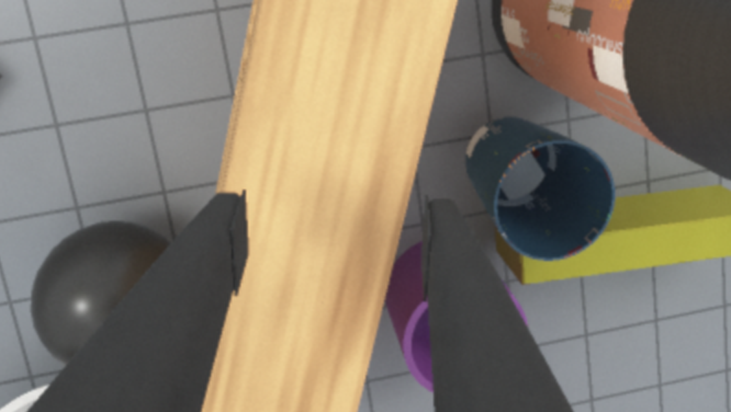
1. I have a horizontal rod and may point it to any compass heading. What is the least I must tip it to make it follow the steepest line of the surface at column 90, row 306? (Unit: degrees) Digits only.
21
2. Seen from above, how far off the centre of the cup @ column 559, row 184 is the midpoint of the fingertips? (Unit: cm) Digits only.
9.5
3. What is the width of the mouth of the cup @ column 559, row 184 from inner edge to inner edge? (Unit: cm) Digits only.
4.3
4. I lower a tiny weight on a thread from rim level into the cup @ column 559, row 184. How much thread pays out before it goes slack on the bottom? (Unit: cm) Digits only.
5.4
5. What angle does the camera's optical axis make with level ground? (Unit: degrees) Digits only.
70
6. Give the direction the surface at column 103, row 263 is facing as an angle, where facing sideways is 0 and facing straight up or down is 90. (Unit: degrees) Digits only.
41
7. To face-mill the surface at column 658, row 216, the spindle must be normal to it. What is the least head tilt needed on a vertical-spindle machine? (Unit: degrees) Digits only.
89
